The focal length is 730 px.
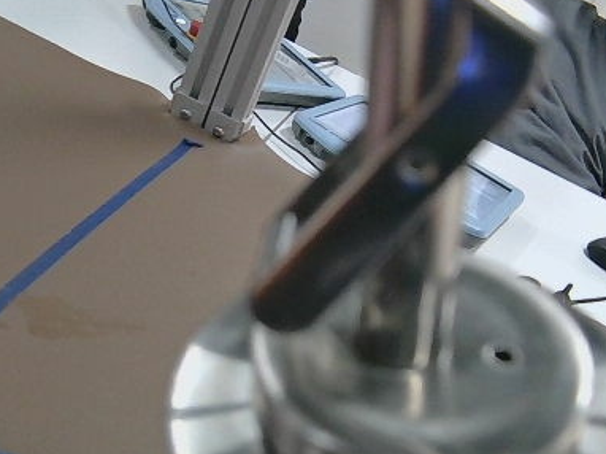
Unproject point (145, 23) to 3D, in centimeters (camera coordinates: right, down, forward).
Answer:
(-23.3, -30.1, 109.5)

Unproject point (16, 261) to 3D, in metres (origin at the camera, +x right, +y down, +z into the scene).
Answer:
(-0.163, 0.020, 0.418)

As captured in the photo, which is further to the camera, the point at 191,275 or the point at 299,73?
the point at 299,73

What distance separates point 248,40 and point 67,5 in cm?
53.8

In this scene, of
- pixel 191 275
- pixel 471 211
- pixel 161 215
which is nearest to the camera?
pixel 191 275

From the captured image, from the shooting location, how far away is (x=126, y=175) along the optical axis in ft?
1.768

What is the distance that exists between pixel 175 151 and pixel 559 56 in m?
1.230

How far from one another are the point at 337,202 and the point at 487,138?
2.5 cm

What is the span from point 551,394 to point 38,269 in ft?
1.169

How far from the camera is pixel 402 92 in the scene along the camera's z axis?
0.353 ft

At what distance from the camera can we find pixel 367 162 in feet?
0.368

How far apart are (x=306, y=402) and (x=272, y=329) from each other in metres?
0.014

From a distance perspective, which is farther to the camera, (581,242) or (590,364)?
(581,242)

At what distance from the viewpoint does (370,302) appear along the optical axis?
0.123 m

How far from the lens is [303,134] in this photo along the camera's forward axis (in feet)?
3.119

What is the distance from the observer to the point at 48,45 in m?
0.669

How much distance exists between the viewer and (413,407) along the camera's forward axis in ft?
0.386

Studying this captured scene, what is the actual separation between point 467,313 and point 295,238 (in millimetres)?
38

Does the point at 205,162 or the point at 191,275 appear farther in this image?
the point at 205,162

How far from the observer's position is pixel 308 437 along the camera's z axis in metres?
0.115

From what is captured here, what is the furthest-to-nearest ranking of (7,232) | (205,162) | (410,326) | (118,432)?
(205,162), (7,232), (118,432), (410,326)

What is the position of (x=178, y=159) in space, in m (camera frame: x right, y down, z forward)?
(-0.100, -0.054, 0.589)

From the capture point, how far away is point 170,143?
606 millimetres
